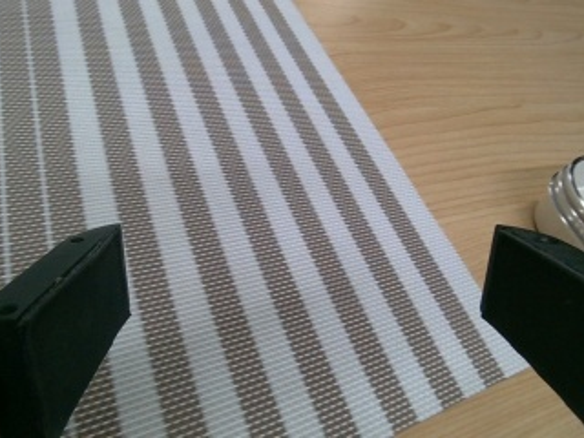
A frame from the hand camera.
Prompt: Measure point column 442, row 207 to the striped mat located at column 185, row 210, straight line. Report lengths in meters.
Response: 0.126

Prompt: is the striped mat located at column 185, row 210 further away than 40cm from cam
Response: no

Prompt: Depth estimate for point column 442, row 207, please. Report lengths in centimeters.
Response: 20.0

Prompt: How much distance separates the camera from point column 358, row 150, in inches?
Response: 8.0

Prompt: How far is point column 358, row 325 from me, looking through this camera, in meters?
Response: 0.148

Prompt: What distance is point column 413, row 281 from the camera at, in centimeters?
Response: 16.7

